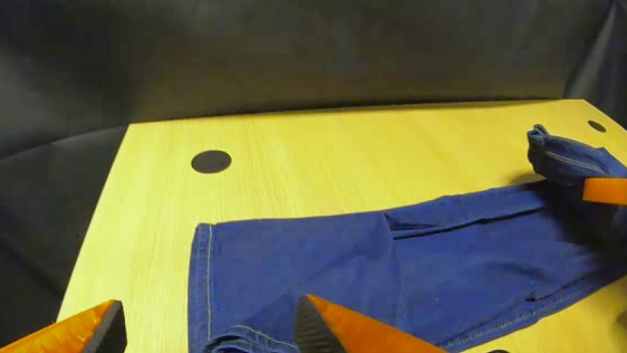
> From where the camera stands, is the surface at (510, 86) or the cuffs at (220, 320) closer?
the cuffs at (220, 320)
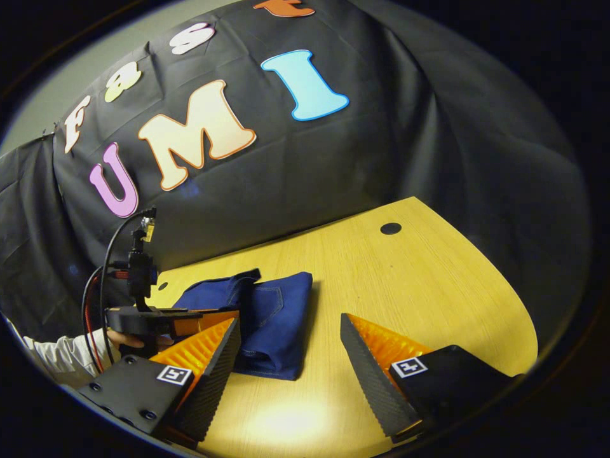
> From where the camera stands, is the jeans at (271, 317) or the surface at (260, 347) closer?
the surface at (260, 347)
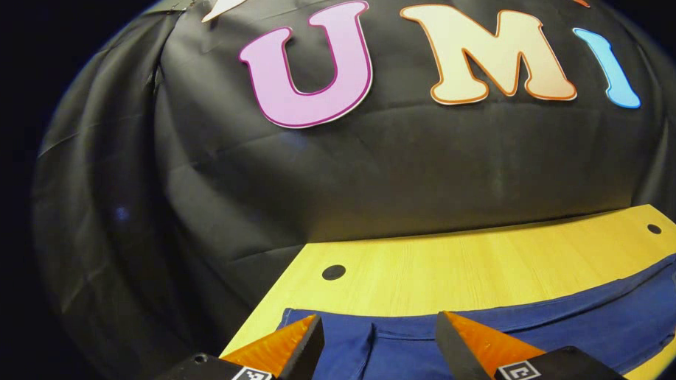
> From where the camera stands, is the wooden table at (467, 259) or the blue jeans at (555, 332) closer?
the blue jeans
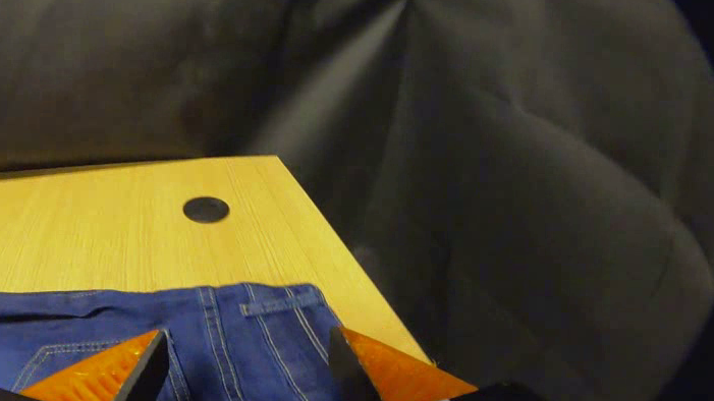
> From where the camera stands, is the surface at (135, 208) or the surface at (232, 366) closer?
the surface at (232, 366)
